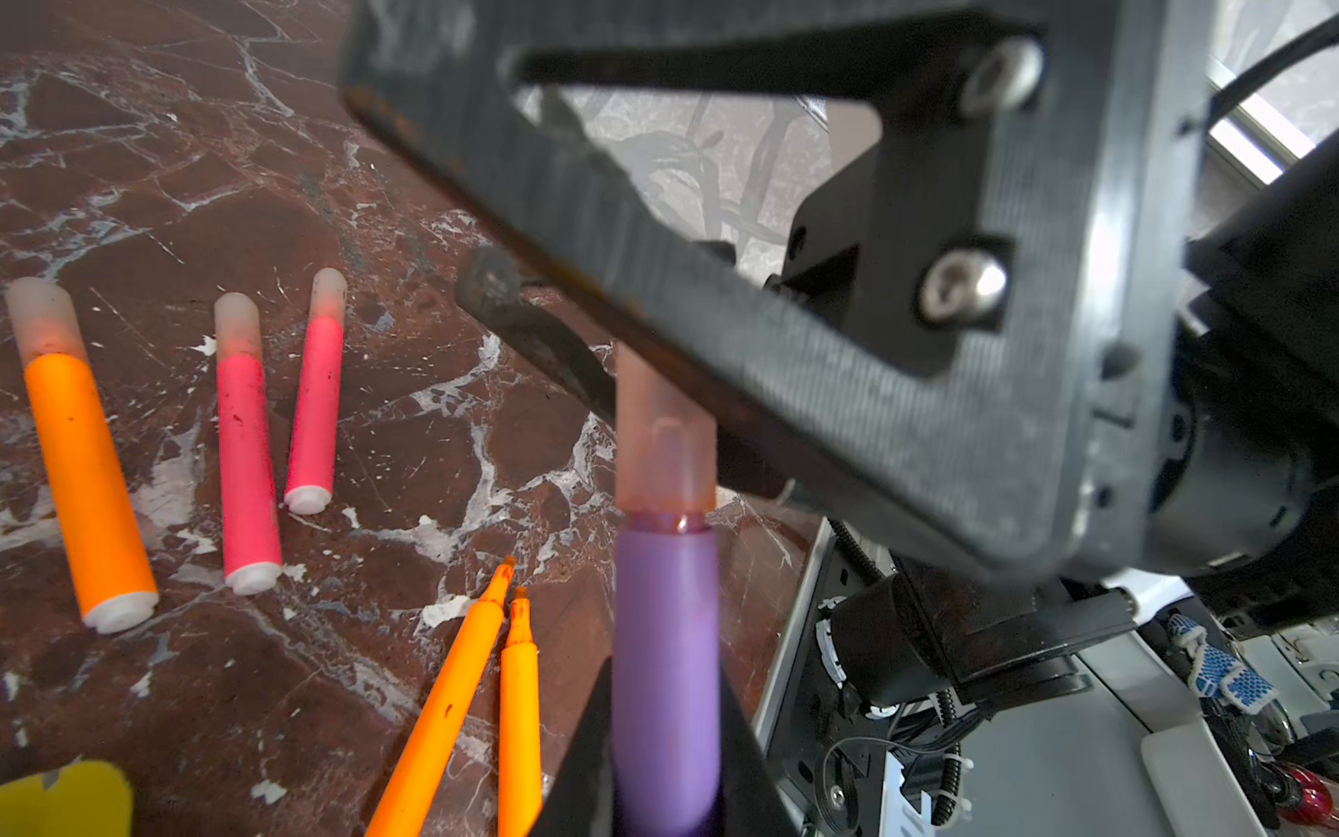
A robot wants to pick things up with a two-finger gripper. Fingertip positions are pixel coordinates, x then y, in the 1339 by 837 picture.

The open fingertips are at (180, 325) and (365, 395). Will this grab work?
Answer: Yes

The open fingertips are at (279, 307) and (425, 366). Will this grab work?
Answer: No

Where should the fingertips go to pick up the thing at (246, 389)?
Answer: [[177, 397], [363, 414]]

